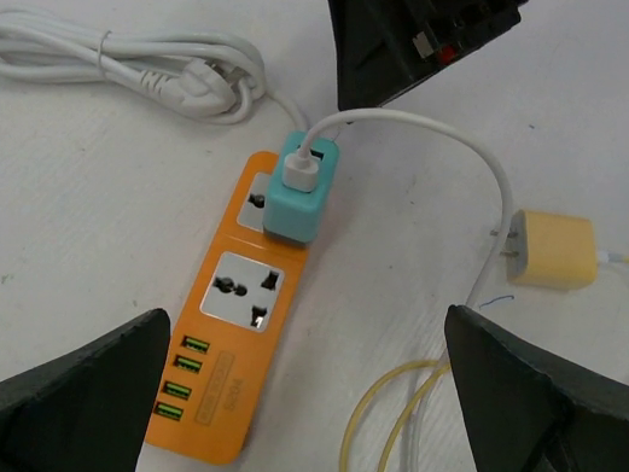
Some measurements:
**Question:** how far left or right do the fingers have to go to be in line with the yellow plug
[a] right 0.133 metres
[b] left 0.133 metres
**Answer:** a

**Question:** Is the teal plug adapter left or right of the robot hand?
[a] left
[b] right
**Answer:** a

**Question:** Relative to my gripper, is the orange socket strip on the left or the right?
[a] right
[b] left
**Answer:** b

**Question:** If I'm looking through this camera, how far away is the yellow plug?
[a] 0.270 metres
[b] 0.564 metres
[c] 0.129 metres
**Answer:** a

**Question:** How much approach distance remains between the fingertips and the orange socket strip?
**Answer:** 0.033 metres

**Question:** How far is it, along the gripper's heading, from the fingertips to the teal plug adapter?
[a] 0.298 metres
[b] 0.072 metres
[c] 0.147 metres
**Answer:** b

